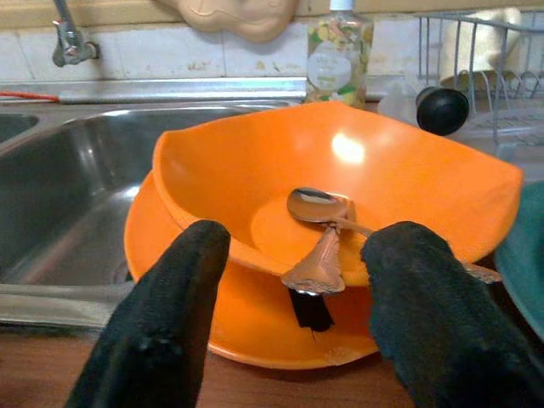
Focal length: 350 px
[request] Depth to the point at (409, 81), please. Tell me briefly.
[reply] From the lens, the point at (409, 81) is about 50.0 cm away.
[request] Depth to the point at (116, 76), please. Tell me briefly.
[reply] From the lens, the point at (116, 76) is about 59.5 cm away.
[request] Depth to the point at (99, 144), please. Tell me briefly.
[reply] From the lens, the point at (99, 144) is about 52.6 cm away.
[request] Depth to the point at (94, 181), please. Tell me briefly.
[reply] From the lens, the point at (94, 181) is about 53.7 cm away.
